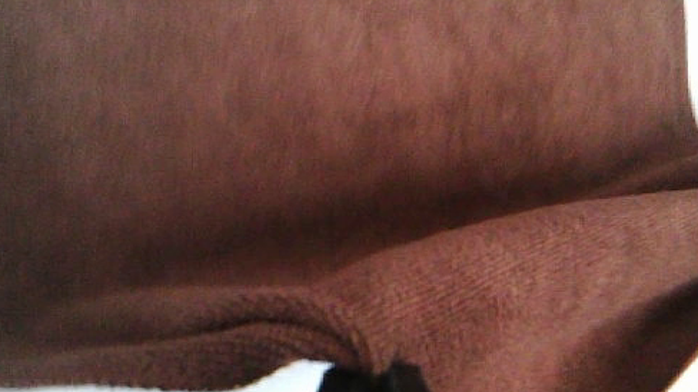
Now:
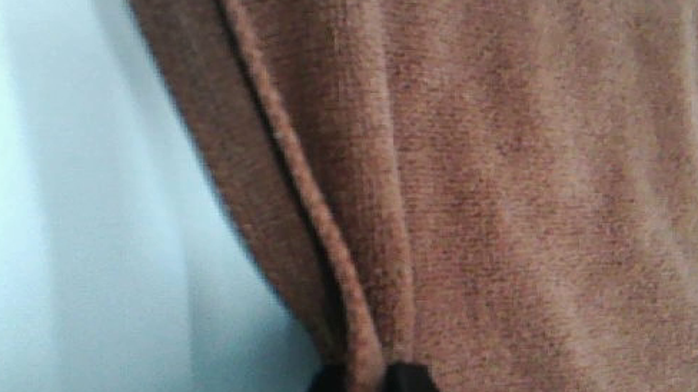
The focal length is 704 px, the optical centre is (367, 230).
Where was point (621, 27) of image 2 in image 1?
out of view
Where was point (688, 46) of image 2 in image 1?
out of view
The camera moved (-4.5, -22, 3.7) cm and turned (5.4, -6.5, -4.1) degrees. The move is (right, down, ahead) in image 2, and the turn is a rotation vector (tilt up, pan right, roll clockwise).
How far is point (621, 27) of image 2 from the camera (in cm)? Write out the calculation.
In image 1: out of view, so can't triangulate
Depth by eye ~ 17.3 cm
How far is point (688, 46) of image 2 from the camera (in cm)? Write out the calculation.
In image 1: out of view, so can't triangulate
Depth by eye ~ 18.6 cm
